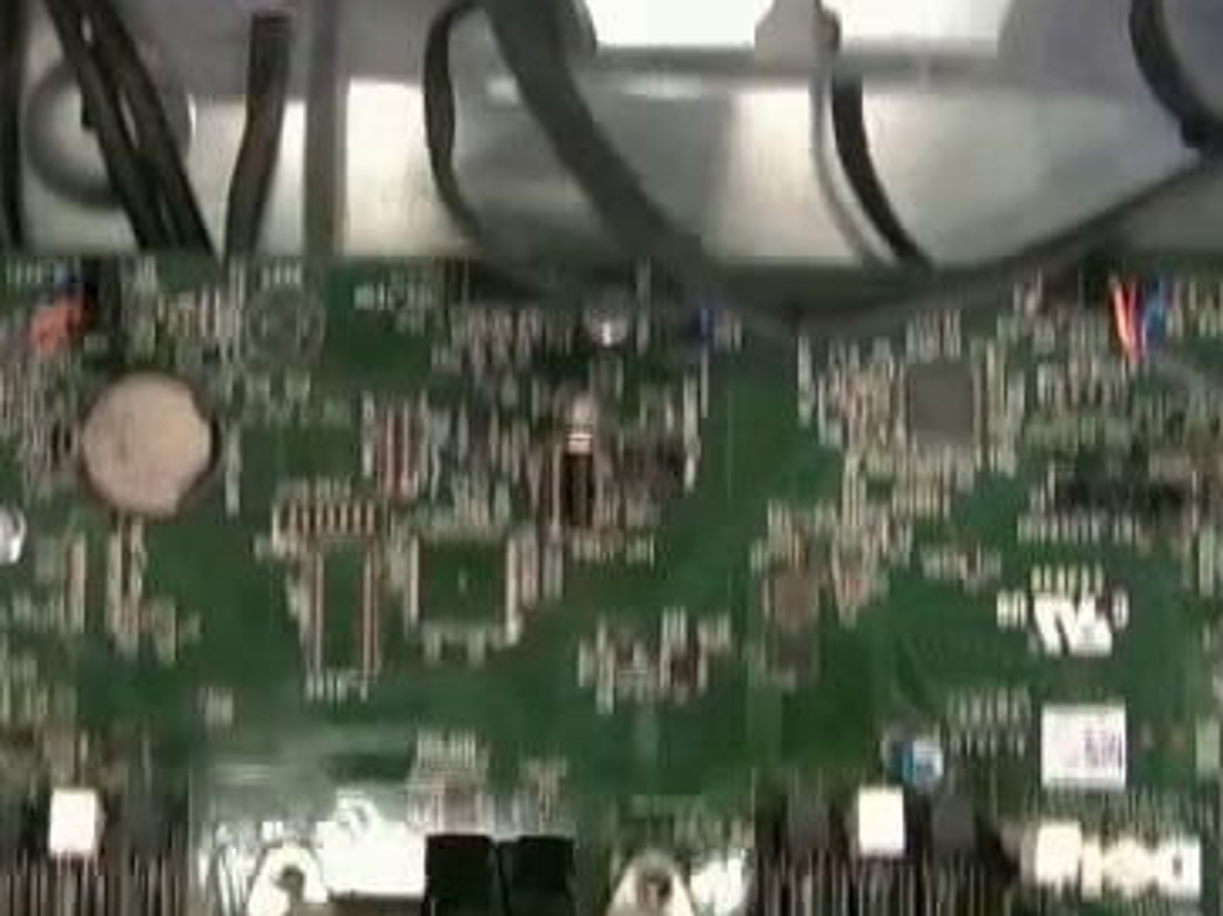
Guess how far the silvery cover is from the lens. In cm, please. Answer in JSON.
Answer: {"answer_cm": 20.3}
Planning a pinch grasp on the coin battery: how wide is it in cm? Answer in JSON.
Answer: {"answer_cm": 2.1}
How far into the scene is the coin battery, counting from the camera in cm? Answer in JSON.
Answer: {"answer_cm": 20.3}
